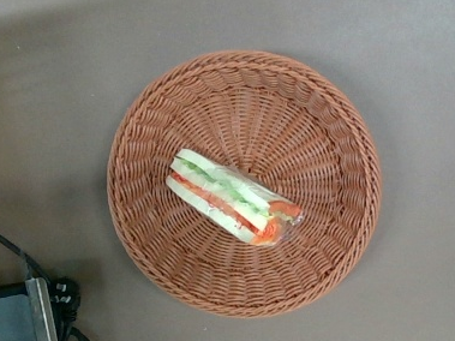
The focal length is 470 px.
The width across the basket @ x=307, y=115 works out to 29.1 centimetres.
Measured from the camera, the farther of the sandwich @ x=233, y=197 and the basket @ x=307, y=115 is the basket.
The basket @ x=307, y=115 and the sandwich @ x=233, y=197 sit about 14.0 centimetres from each other.
